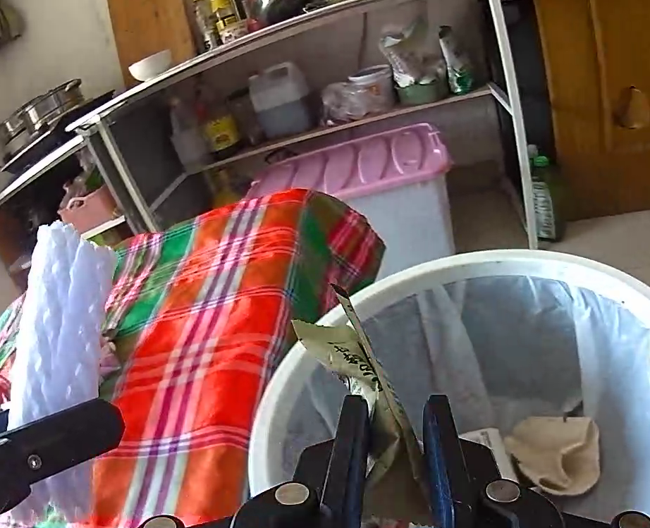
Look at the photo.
How far away from the viewer does the spot at [363, 47] sit? A rough figure will do. Tell me briefly. I'd say 1231 mm.
The spot at [85, 41]: how much farther than the spot at [29, 404]? A rough figure will do. Tell me briefly. Depth difference is 1182 mm.
Find a wrapper. Give the pixel, then the depth in mm. [373, 385], 122 mm
Does this frame include the bin? Write 1 for yes and 0 for no. 1
